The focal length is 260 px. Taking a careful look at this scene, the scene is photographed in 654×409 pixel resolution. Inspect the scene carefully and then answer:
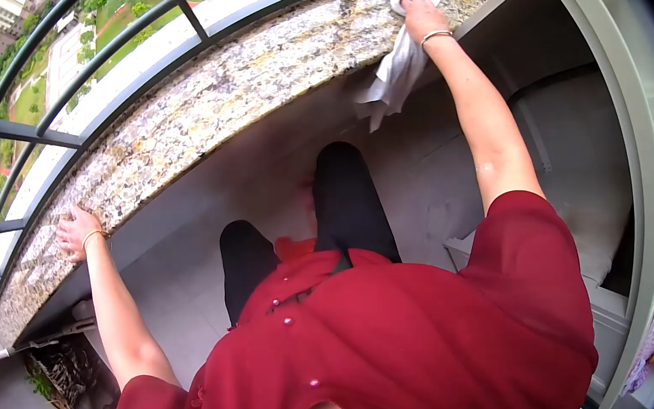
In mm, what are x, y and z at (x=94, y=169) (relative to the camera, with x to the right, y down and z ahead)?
(-428, -73, 343)

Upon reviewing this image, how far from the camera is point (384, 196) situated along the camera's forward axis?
1.151 meters

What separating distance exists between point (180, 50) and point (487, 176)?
480mm

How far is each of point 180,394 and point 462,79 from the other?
50.4 cm

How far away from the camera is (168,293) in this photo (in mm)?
997

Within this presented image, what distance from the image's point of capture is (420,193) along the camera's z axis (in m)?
1.101

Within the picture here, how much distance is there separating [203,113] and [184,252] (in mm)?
825

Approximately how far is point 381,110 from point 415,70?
16.0 cm

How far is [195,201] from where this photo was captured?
0.962 meters

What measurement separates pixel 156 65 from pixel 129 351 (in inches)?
16.80

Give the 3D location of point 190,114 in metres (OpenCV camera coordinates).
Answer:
(-0.216, -0.148, 0.366)

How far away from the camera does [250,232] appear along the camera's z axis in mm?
689

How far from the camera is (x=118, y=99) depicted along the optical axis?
0.312 meters

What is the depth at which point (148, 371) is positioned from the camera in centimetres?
20.8

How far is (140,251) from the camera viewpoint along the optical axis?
36.38 inches

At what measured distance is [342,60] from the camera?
385 millimetres

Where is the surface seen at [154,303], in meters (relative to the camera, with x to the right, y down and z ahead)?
(-0.808, 0.467, 0.981)
